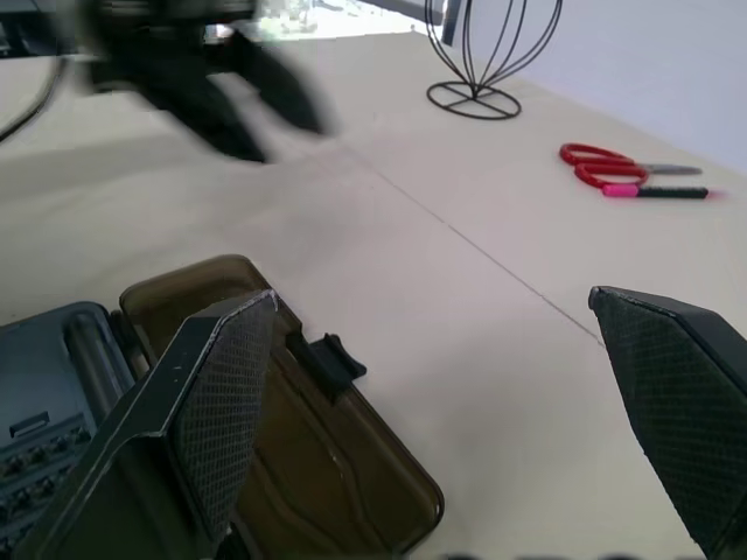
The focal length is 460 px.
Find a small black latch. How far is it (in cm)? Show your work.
Pixel: (333, 368)
Edges: (308, 370), (340, 342)
Size in pixels = sqrt((340 - 308)**2 + (370 - 342)**2) = 43 px
Physical size ~ 2.4 cm
Depth = focal length * physical size / size in pixels = 460 * 2.4 / 43 = 25.7 cm
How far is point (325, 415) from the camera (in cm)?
23.4
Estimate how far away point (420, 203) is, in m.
0.414
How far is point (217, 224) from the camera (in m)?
0.353
